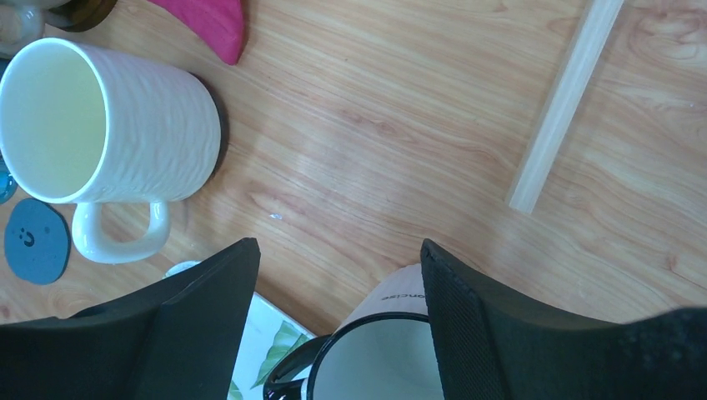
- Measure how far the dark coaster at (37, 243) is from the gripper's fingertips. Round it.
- About 35cm.
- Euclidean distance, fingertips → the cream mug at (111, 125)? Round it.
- About 13cm.
